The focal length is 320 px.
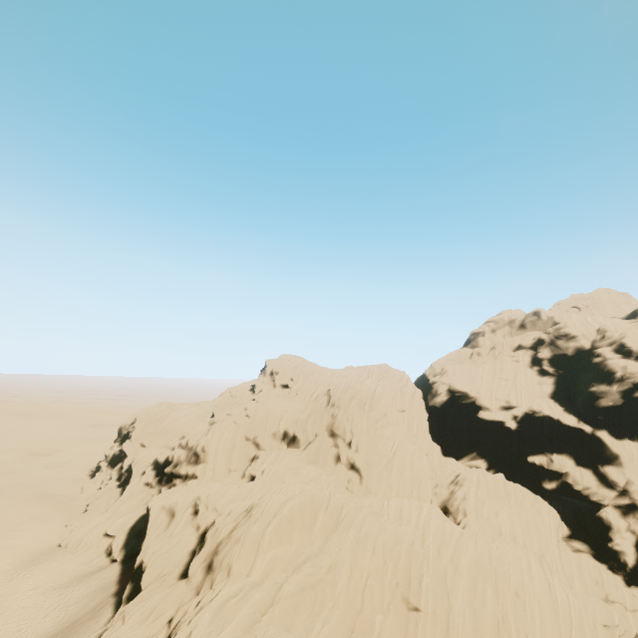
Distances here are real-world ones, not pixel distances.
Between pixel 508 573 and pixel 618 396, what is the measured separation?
28172 millimetres

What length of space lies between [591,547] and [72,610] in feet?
178

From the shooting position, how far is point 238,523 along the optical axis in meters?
25.0

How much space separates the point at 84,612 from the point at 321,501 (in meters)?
22.9

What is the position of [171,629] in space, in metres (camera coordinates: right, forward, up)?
(-8.54, 18.53, -18.04)

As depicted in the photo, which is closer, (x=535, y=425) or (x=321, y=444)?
(x=321, y=444)

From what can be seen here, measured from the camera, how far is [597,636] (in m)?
28.8

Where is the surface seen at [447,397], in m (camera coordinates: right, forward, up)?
(21.76, 54.19, -13.29)

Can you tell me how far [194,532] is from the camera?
1155 inches

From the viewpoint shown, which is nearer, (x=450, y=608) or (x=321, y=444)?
(x=450, y=608)

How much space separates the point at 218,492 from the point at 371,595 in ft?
53.3

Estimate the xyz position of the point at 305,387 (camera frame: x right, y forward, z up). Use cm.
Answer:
(-224, 5319, -1139)

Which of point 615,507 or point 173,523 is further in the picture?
point 615,507

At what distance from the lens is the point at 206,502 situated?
3116cm

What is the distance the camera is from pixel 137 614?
68.3 ft

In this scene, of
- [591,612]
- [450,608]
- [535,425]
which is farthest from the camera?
[535,425]

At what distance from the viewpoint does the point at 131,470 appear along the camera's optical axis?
1994 inches

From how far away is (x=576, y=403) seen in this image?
147ft

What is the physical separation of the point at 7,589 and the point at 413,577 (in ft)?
124

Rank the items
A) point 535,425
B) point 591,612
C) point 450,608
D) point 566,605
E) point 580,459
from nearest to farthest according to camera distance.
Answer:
1. point 450,608
2. point 566,605
3. point 591,612
4. point 580,459
5. point 535,425

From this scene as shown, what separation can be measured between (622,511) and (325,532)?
3590 cm

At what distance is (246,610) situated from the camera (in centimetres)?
1856

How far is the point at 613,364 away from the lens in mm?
42938
